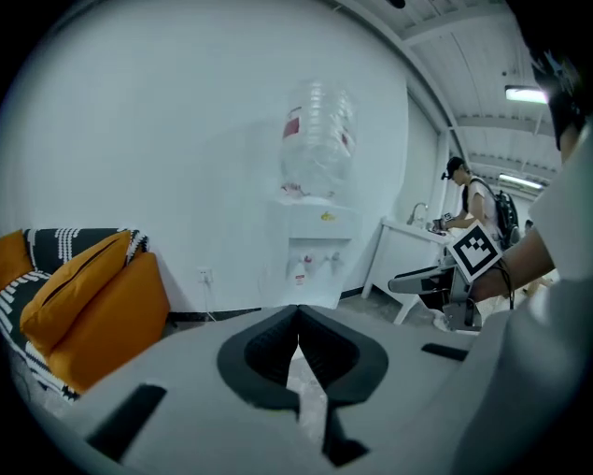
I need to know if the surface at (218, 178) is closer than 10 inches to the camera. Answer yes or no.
no
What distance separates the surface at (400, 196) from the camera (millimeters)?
approx. 1140 millimeters
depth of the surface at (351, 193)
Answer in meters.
approx. 0.901 meters
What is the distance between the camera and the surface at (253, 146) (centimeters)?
approx. 59.5 centimeters
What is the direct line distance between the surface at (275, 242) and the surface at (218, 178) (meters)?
approx. 0.440 meters
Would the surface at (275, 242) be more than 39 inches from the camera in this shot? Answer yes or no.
no
